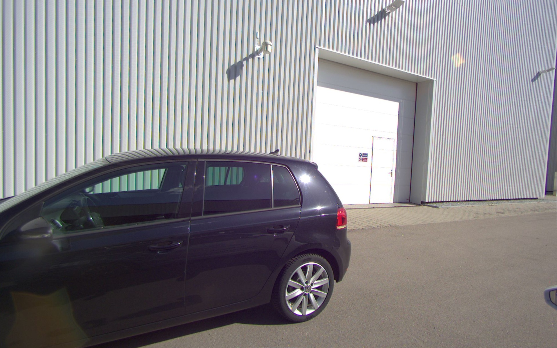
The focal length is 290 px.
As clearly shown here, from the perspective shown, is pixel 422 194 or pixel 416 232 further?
pixel 422 194

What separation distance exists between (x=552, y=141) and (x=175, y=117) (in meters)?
26.7

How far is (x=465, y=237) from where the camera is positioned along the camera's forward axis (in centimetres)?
599

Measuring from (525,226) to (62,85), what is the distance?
436 inches

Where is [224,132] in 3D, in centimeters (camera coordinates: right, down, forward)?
(-134, -101, 681)

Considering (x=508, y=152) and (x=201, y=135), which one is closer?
(x=201, y=135)

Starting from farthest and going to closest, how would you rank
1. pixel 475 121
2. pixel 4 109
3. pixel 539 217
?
pixel 475 121 → pixel 539 217 → pixel 4 109

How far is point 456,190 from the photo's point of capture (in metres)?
11.4

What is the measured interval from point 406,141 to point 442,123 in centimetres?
142

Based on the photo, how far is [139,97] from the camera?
588 centimetres

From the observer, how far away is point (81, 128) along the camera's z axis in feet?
18.0

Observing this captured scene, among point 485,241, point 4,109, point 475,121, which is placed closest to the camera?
point 4,109

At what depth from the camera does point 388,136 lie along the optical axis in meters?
10.3

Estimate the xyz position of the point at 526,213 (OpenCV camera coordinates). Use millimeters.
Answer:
(8221, 1184, 9551)

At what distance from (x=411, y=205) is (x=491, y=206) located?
3.50m

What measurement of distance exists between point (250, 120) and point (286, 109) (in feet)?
3.56

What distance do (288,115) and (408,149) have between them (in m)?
5.73

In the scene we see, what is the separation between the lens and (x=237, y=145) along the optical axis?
6.97 m

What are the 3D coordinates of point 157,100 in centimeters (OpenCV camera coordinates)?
(-265, -156, 612)

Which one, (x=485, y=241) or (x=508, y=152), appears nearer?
(x=485, y=241)

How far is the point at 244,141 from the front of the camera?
23.1 ft

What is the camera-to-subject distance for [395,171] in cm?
1061

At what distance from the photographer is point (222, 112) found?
6737 millimetres
